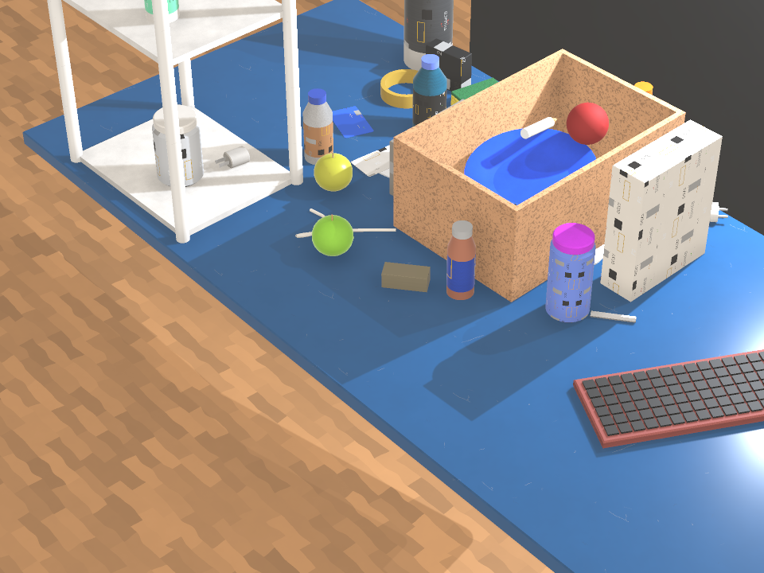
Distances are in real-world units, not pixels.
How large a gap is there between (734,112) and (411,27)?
61.8 cm

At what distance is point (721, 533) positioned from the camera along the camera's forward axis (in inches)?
84.26

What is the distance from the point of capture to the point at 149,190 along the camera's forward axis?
2.710 m

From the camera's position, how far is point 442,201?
2517 mm

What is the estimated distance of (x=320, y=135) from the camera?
9.008 ft

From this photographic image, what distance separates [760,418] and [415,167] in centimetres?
64.0

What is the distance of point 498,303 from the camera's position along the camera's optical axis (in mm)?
2500

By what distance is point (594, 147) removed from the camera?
277.1 cm

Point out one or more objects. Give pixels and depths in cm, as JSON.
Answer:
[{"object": "box", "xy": [452, 63], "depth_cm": 292.0}, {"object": "plate", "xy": [526, 162], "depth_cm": 264.8}]

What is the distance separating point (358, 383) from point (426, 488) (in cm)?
101.1

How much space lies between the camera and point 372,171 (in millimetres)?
2762

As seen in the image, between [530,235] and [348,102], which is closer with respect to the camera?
[530,235]

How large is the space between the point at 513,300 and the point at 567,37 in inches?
38.72

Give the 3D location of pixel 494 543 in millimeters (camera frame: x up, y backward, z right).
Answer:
(-497, -3218, 218)

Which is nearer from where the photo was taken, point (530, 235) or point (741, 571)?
point (741, 571)

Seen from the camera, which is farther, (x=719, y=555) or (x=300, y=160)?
(x=300, y=160)

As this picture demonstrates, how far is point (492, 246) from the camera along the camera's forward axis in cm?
247.3

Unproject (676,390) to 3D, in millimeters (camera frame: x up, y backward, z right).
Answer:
(-145, -2326, 412)
